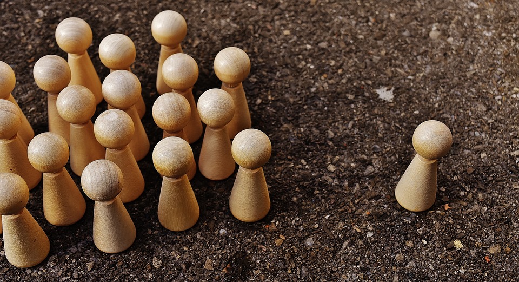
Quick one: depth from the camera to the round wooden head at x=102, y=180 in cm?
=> Relative to the camera, the round wooden head at x=102, y=180 sits at a depth of 45.5 cm.
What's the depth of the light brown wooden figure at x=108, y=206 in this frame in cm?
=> The distance between the lens and the light brown wooden figure at x=108, y=206 is 47.1 cm.
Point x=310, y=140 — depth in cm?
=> Point x=310, y=140 has a depth from the camera of 55.8 cm.
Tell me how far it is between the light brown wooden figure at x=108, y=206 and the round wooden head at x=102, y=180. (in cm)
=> The 3D distance between the light brown wooden figure at x=108, y=206 and the round wooden head at x=102, y=180 comes to 2.2 cm.
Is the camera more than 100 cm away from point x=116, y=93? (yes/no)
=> No.
